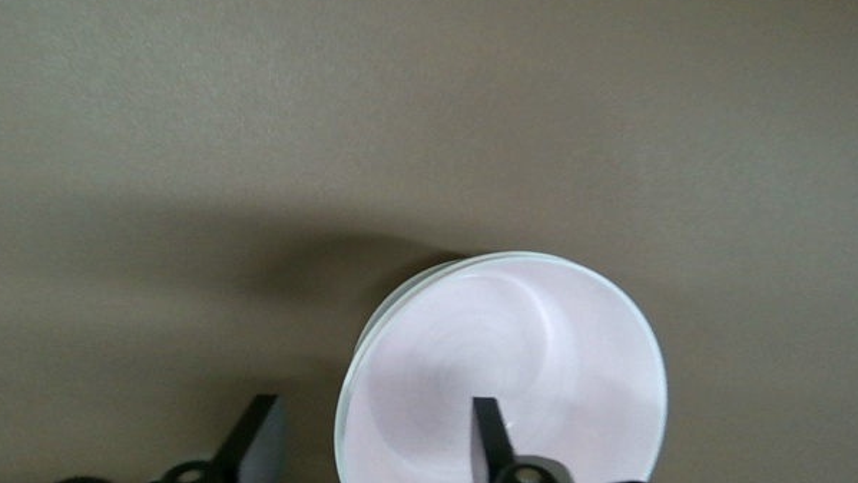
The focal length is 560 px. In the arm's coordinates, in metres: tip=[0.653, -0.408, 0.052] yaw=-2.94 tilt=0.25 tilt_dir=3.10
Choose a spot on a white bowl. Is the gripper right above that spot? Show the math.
White bowl: pixel (530, 330)
Spot straight below the gripper: (349, 354)
Gap right in the image ~ 0.072 m
Gap up in the image ~ 0.005 m
Image right, in the arm's axes = (cos(yaw), sin(yaw)) = (cos(-2.94), sin(-2.94)) = (-0.980, -0.200)
Image up, in the arm's axes = (-sin(yaw), cos(yaw)) = (0.200, -0.980)
Move = gap right * image right + gap up * image up = 0.072 * (-0.980, -0.200) + 0.005 * (0.200, -0.980) = (-0.070, -0.019) m
Target = tip + move = (0.653, -0.408) + (-0.070, -0.019) = (0.583, -0.427) m
Length of the move = sqrt((-0.070)**2 + (-0.019)**2) = 0.073 m
Lined up (within 0.02 m)? 0.073 >= 0.02, so no
